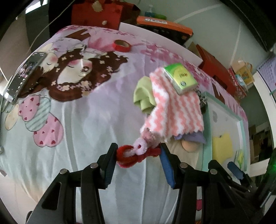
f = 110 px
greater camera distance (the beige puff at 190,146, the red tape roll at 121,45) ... the red tape roll
